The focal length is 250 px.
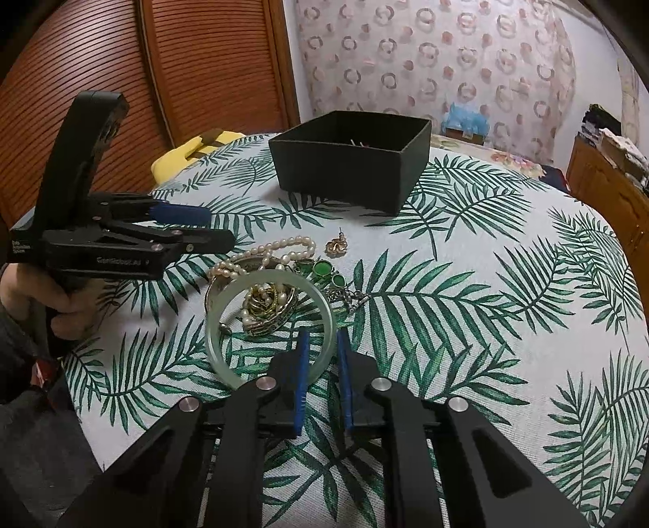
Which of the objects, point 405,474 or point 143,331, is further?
point 143,331

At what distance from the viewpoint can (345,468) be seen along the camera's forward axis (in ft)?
0.279

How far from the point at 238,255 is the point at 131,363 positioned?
0.380ft

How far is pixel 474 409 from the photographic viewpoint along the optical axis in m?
0.060

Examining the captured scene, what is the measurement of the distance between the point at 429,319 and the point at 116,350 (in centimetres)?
22.1

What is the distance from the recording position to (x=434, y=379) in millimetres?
108

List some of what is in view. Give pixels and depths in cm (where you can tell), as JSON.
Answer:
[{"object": "black box", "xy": [345, 179], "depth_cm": 19.7}, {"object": "pale green bangle", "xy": [271, 329]}, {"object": "round table", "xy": [507, 252], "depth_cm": 15.6}]

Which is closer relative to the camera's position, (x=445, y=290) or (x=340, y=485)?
(x=340, y=485)

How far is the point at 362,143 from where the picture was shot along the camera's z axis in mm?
279

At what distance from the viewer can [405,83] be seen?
4.845 ft

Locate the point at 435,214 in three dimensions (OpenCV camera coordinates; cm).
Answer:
(9.6, -5.1, 19.4)

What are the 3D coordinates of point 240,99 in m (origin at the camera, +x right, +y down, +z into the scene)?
(-0.386, -0.809, 0.909)

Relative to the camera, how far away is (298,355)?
0.098 meters

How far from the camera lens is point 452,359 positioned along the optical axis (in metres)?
0.113

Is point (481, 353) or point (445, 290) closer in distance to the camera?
point (481, 353)

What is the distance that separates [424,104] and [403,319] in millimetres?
2108

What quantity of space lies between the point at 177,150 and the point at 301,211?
616 mm

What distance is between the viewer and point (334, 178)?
203 millimetres
